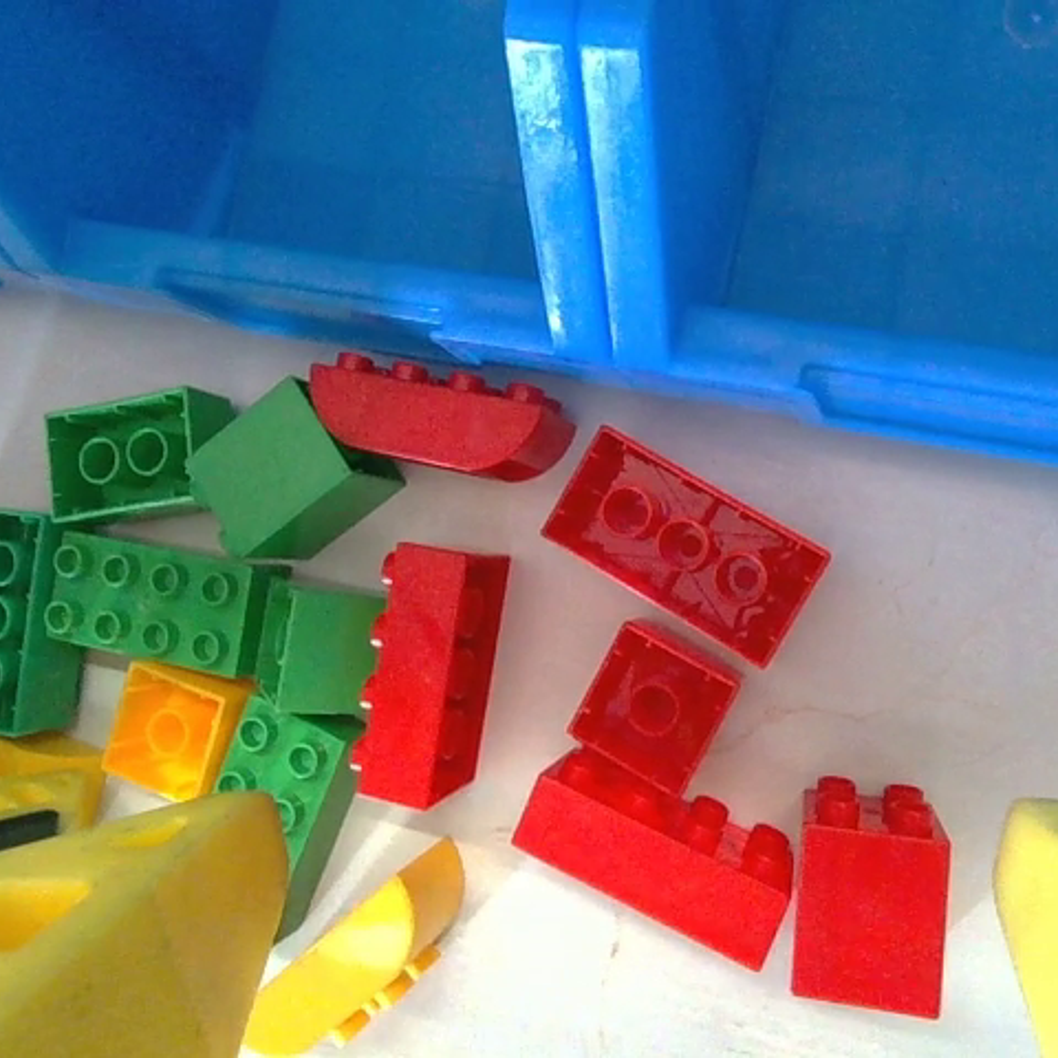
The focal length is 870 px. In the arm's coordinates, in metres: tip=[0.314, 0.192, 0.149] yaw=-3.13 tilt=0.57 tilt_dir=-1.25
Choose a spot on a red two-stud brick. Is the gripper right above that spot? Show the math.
Red two-stud brick: pixel (871, 891)
Going straight down, the gripper lands at: (731, 704)
Offset right in the picture ≈ 0.032 m
Offset up in the picture ≈ -0.038 m
Picture right, in the arm's axes = (cos(yaw), sin(yaw)) = (cos(-3.13), sin(-3.13)) = (-1.000, -0.012)
Picture up, in the arm's axes = (-sin(yaw), cos(yaw)) = (0.012, -1.000)
Move = offset right × picture right + offset up × picture up = 0.032 × (-1.000, -0.012) + (-0.038) × (0.012, -1.000) = (-0.032, 0.038) m
Goal = tip + move = (0.314, 0.192) + (-0.032, 0.038) = (0.282, 0.230) m
Distance to move = √((-0.032)² + 0.038²) = 0.050 m
Lined up (within 0.02 m)? 0.050 ≥ 0.02, so no
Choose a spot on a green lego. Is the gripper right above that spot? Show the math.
Green lego: pixel (142, 600)
Going straight down, the gripper lands at: (731, 704)
Offset right in the picture ≈ -0.164 m
Offset up in the picture ≈ 0.022 m
Picture right, in the arm's axes = (cos(yaw), sin(yaw)) = (cos(-3.13), sin(-3.13)) = (-1.000, -0.012)
Picture up, in the arm's axes = (-sin(yaw), cos(yaw)) = (0.012, -1.000)
Move = offset right × picture right + offset up × picture up = -0.164 × (-1.000, -0.012) + 0.022 × (0.012, -1.000) = (0.164, -0.020) m
Goal = tip + move = (0.314, 0.192) + (0.164, -0.020) = (0.478, 0.172) m
Distance to move = √(0.164² + (-0.020)²) = 0.165 m
Lined up (within 0.02 m)? 0.165 ≥ 0.02, so no
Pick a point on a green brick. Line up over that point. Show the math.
Green brick: pixel (285, 490)
Going straight down, the gripper lands at: (731, 704)
Offset right in the picture ≈ -0.113 m
Offset up in the picture ≈ 0.051 m
Picture right, in the arm's axes = (cos(yaw), sin(yaw)) = (cos(-3.13), sin(-3.13)) = (-1.000, -0.012)
Picture up, in the arm's axes = (-sin(yaw), cos(yaw)) = (0.012, -1.000)
Move = offset right × picture right + offset up × picture up = -0.113 × (-1.000, -0.012) + 0.051 × (0.012, -1.000) = (0.114, -0.050) m
Goal = tip + move = (0.314, 0.192) + (0.114, -0.050) = (0.428, 0.142) m
Distance to move = √(0.114² + (-0.050)²) = 0.124 m
Lined up before moving (within 0.02 m)? 0.124 ≥ 0.02, so no
